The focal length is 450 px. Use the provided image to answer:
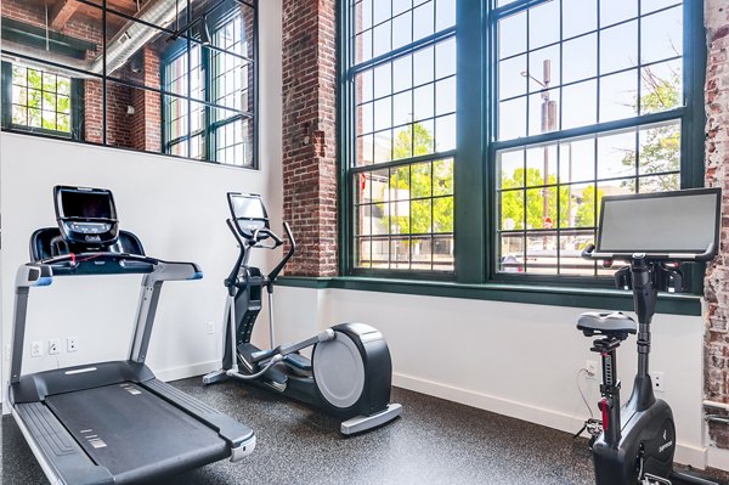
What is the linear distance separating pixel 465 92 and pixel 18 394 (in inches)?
158

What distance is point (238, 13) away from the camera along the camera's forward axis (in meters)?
5.29

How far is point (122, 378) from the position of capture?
11.4 feet

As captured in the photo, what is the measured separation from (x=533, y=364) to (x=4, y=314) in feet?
13.5

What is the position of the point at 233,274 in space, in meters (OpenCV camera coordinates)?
(-1.21, 0.29, 4.14)

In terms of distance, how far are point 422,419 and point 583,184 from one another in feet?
6.96

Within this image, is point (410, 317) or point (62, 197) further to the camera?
point (410, 317)

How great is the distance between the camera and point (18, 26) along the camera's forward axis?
5.20 metres

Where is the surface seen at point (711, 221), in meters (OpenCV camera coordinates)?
(1.69, -0.10, 2.17)

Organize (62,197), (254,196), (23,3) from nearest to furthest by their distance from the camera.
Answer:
(62,197) < (254,196) < (23,3)

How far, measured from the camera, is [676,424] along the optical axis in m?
2.69

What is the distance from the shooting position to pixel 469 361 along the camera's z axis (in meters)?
3.66

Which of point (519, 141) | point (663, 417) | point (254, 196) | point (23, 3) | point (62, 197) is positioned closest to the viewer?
point (663, 417)

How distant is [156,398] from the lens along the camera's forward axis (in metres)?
3.14

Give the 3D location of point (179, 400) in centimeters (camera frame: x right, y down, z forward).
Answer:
(-126, 107, 303)

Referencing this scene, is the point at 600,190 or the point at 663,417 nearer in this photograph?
the point at 663,417

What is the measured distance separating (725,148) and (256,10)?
15.8 ft

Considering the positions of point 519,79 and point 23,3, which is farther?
point 23,3

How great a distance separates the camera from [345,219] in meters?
4.96

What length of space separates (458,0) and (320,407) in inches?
142

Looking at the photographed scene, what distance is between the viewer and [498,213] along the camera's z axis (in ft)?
12.3

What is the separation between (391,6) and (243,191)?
2.51 metres

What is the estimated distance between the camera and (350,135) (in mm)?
4984
